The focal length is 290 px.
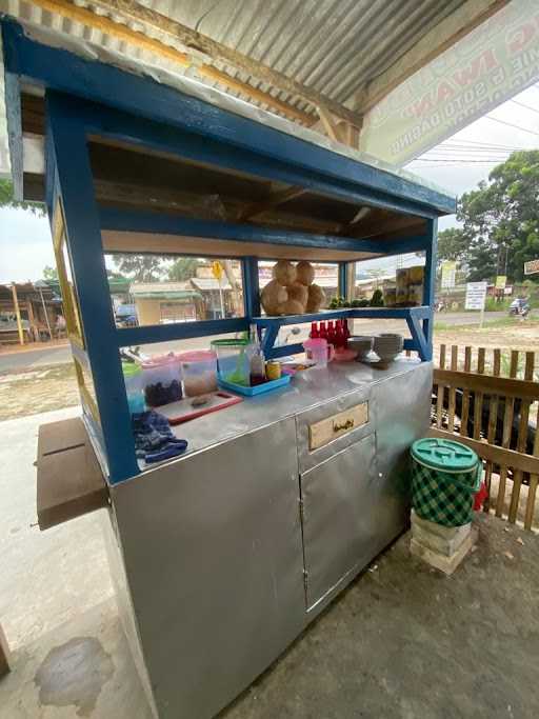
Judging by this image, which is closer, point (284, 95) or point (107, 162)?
point (107, 162)

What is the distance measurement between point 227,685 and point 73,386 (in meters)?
6.27

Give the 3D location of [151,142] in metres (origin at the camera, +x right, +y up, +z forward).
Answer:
(-0.33, 0.60, 0.80)

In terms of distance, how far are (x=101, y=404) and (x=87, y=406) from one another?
62cm

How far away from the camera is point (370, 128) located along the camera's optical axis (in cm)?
229

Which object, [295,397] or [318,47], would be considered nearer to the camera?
[295,397]

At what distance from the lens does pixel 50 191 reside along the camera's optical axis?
3.53 feet

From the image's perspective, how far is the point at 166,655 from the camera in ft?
2.98

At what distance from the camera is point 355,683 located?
1.17m

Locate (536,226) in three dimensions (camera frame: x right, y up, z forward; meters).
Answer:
(6.87, 3.41, 7.34)

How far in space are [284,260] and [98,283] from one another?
1386mm

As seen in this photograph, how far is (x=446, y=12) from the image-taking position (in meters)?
1.66

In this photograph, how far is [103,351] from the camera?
750 millimetres

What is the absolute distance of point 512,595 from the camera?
1.49 m

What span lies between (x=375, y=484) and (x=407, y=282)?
1.39m

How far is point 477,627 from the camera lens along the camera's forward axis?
1352mm

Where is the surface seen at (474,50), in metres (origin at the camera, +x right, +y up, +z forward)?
(1.20, 1.81, 1.67)

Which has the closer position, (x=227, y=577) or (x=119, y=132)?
(x=119, y=132)

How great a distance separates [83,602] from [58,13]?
322cm

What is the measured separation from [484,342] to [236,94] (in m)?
5.77

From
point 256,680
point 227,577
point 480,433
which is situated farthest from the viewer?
point 480,433

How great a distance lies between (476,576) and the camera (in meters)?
1.60

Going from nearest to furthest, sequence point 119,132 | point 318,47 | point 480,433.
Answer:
point 119,132 < point 318,47 < point 480,433
